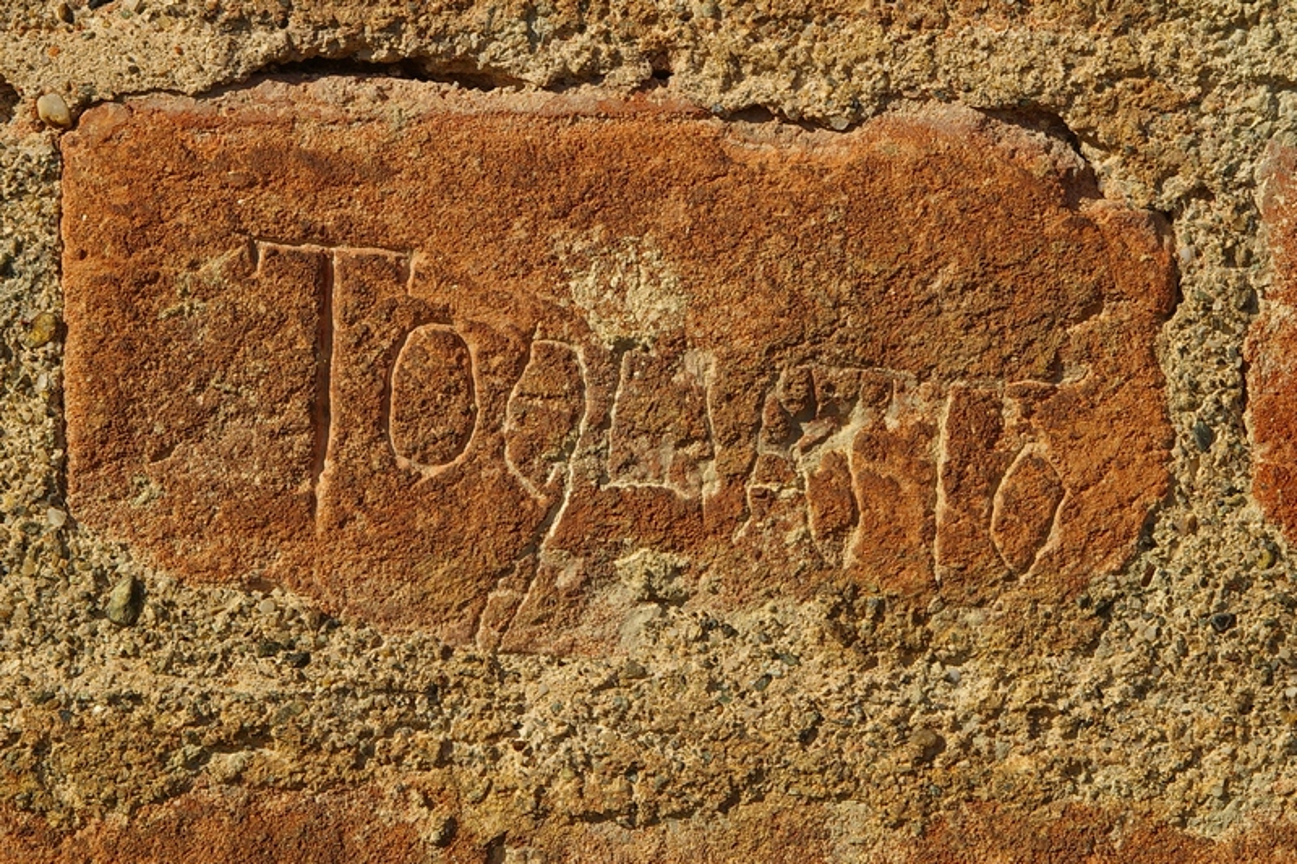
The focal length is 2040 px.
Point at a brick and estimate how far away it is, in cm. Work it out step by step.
Location: (599, 355)
Edge pixels: (72, 331), (1158, 380)
Apparent size = sqrt((1158 - 72)^2 + (380 - 331)^2) = 1087 px
Physical size ≈ 13.0 cm
Distance from the camera = focal length * physical size / apparent size = 2040 * 13.0 / 1087 = 24.4 cm
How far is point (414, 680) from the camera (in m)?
0.246
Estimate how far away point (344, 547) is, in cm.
24.4
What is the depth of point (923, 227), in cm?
24.3
